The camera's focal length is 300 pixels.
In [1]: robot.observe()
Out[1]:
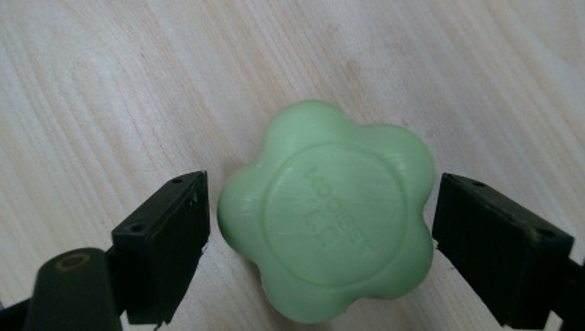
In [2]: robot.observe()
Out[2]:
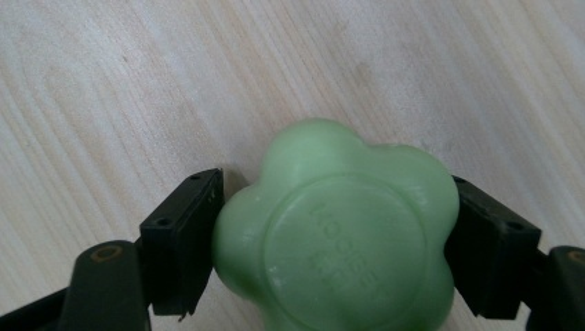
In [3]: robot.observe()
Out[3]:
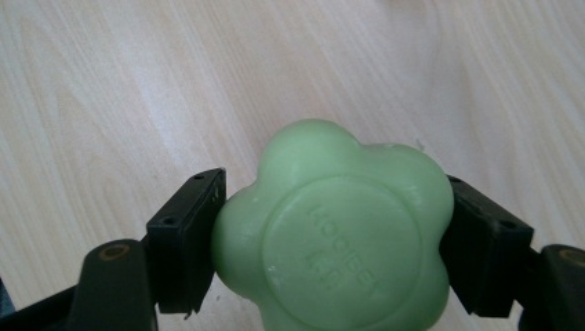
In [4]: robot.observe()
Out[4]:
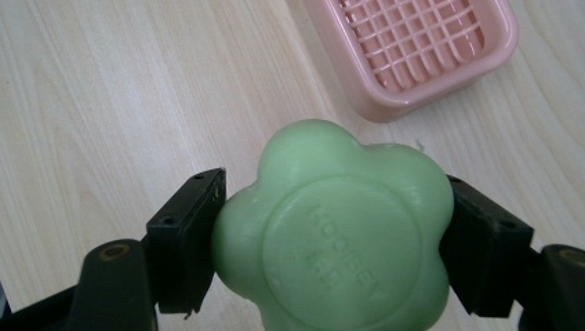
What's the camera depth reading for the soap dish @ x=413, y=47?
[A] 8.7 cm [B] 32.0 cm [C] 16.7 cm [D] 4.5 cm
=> C
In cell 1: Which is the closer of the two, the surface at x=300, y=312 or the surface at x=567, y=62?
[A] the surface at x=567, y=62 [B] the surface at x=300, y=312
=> B
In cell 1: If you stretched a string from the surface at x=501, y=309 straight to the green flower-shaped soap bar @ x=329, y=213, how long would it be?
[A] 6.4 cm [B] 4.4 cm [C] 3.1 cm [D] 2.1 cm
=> B
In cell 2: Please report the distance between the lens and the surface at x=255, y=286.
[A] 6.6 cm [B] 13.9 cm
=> A
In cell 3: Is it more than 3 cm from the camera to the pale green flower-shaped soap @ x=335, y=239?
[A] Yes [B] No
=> A
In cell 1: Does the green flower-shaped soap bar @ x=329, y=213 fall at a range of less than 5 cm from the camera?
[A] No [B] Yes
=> A
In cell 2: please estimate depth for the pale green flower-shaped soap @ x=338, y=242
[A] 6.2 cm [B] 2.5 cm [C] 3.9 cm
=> A
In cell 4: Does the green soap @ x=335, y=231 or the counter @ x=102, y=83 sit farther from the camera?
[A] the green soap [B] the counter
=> B
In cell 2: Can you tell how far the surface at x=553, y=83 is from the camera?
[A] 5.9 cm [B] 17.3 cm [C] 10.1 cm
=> C
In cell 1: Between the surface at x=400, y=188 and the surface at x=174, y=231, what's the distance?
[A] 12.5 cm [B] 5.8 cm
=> B
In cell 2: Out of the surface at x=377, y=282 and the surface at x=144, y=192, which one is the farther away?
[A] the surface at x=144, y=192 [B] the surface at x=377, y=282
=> A
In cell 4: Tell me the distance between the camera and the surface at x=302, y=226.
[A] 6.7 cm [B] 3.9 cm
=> A
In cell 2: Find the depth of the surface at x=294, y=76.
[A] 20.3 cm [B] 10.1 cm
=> B
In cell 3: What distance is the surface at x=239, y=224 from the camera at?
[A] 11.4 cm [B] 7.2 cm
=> B
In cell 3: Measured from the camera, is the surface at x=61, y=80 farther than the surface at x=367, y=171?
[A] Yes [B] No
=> A
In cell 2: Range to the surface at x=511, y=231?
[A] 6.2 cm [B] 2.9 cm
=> A
